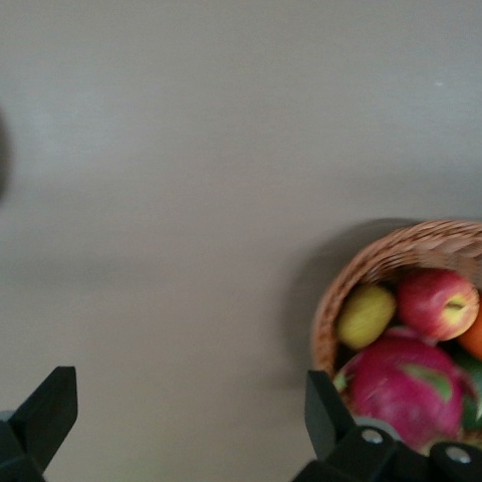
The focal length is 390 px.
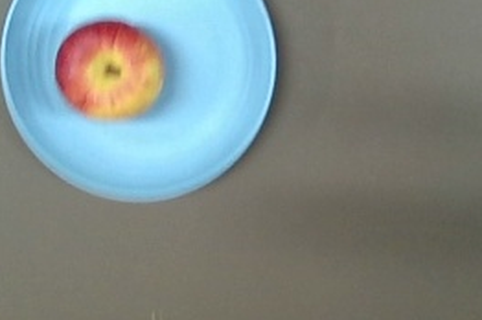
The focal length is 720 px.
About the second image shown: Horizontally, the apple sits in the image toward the left.
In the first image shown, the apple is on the right.
